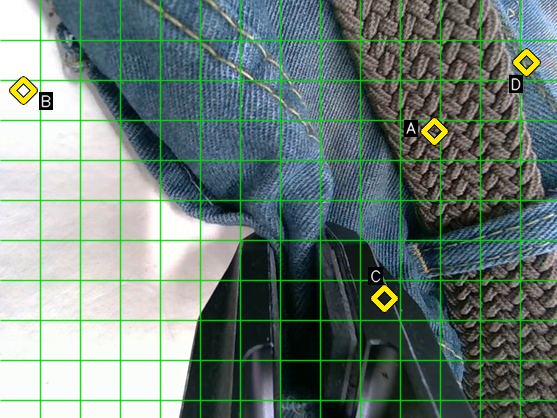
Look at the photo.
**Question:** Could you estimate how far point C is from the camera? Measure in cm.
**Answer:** 6.4

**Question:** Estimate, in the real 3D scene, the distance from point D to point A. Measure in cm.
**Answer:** 3.8

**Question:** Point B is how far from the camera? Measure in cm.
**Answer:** 7.8

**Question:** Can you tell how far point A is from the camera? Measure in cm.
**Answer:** 8.9

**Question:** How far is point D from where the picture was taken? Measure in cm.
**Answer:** 9.7

